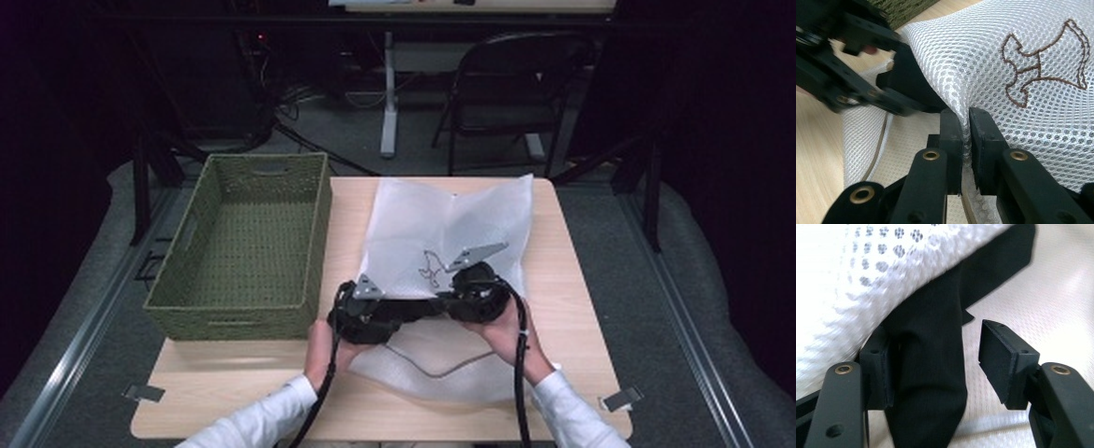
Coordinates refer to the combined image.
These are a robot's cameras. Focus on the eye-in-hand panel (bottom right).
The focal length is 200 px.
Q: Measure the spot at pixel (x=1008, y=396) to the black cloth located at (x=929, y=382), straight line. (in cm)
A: 3.2 cm
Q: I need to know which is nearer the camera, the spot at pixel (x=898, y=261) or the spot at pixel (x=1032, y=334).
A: the spot at pixel (x=898, y=261)
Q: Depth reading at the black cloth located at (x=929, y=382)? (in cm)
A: 8.6 cm
